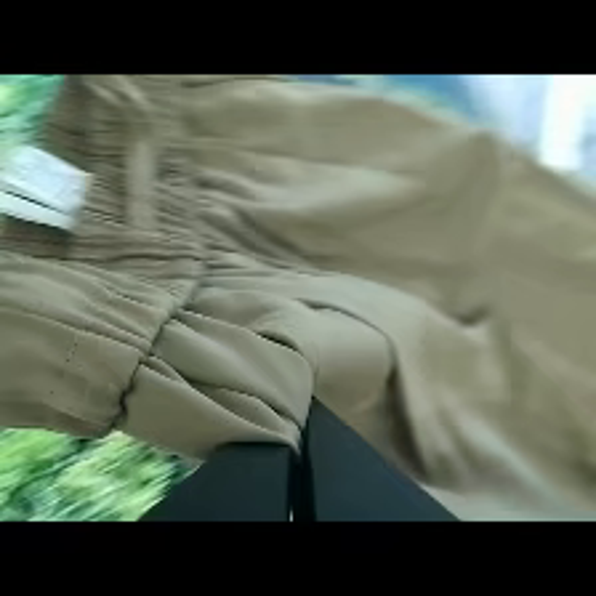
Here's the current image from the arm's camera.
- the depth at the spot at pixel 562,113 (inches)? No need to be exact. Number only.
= 23
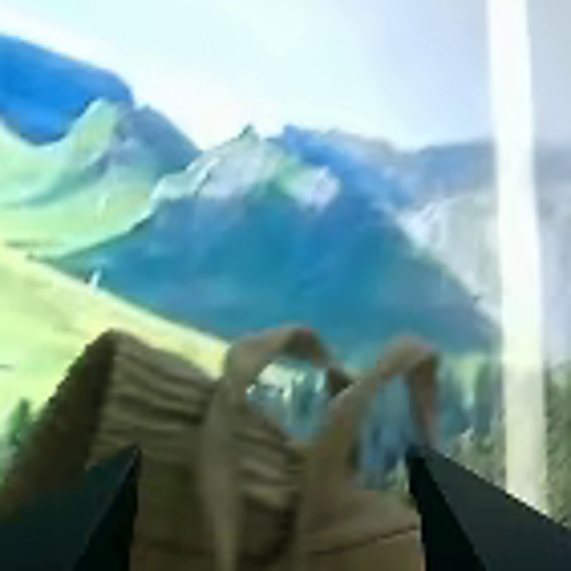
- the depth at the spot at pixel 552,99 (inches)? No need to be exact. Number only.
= 18
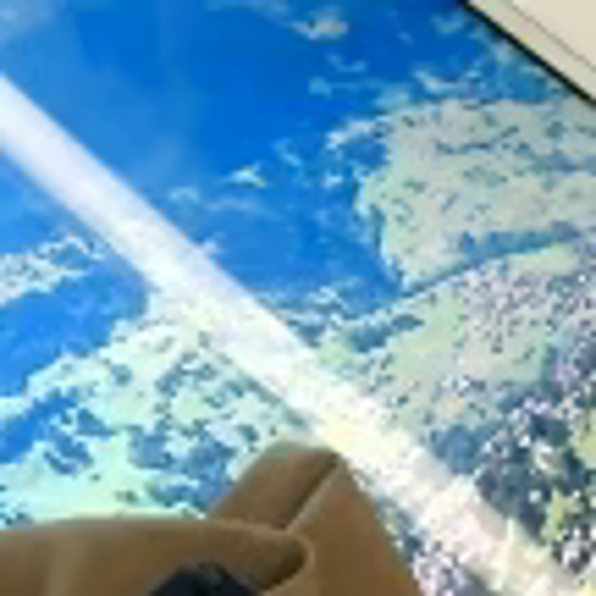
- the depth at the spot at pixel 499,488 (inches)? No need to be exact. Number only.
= 30
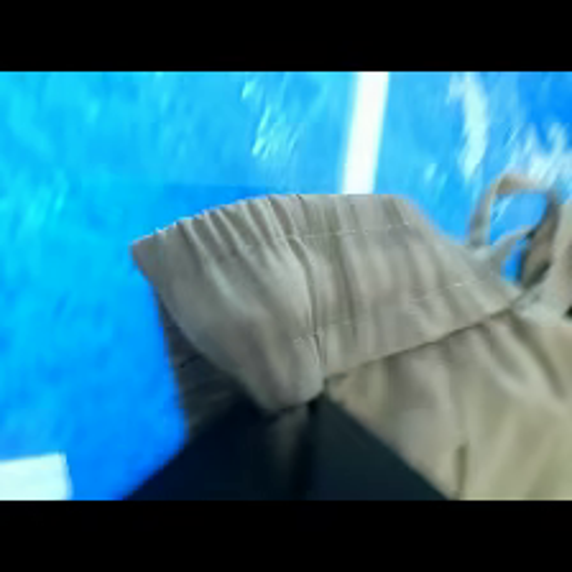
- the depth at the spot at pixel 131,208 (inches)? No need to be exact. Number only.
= 8
